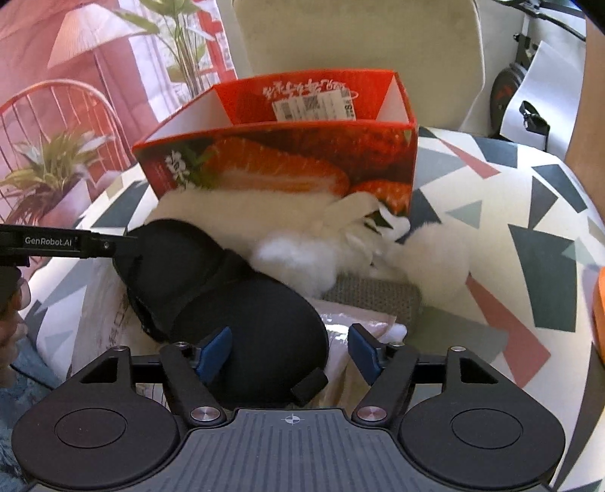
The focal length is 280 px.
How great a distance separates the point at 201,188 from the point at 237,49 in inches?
33.07

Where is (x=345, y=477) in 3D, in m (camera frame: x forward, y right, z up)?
(0.039, 0.010, -0.037)

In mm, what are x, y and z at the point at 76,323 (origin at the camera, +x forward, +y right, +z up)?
(290, -281, -77)

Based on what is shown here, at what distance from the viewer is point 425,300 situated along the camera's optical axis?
0.235m

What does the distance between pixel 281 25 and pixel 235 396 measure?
1.686 ft

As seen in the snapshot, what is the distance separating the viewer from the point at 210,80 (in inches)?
28.75

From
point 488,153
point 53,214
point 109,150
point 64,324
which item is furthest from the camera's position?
point 109,150

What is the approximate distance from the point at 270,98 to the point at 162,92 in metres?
0.405

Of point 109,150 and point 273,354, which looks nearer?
point 273,354

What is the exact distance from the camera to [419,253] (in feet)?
0.714

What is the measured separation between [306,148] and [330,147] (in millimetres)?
22

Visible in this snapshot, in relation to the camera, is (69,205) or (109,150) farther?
(109,150)

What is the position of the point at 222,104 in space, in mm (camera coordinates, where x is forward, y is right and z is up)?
(435, -118, 284)

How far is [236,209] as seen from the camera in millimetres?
269

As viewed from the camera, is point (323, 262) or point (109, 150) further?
point (109, 150)

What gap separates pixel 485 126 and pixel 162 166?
70.95 inches

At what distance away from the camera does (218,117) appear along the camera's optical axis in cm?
42.8

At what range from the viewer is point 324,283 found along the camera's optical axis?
21.6cm

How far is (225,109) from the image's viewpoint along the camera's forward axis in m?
0.444

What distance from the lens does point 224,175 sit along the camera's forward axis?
28.2cm

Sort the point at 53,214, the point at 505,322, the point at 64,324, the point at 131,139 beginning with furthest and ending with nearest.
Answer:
the point at 131,139, the point at 53,214, the point at 64,324, the point at 505,322

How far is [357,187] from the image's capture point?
25.5 cm

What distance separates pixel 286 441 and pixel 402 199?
24.9cm
